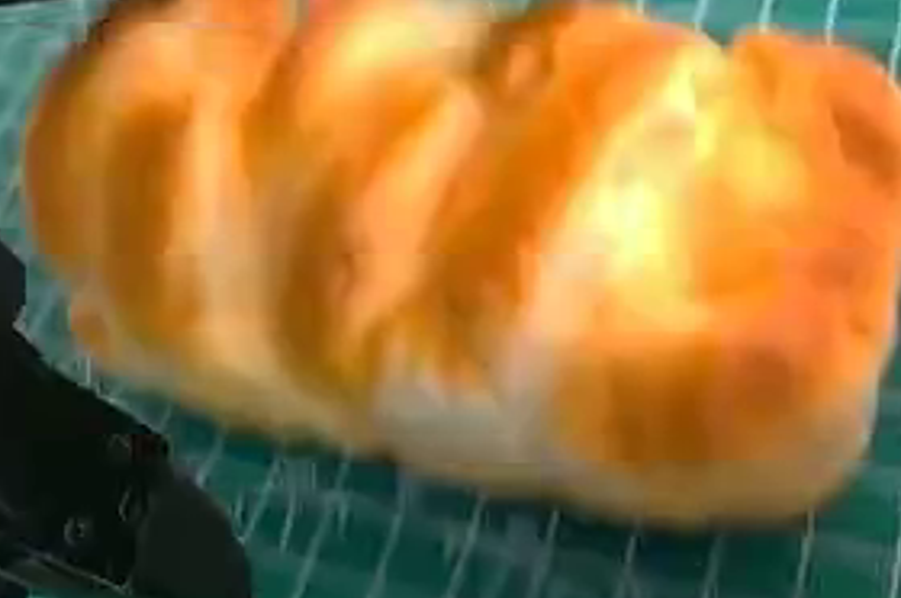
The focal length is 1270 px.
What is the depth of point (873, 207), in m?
0.130
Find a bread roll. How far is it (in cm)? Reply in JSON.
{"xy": [574, 252], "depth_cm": 12.7}
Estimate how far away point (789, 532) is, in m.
0.148
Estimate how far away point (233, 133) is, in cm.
15.2
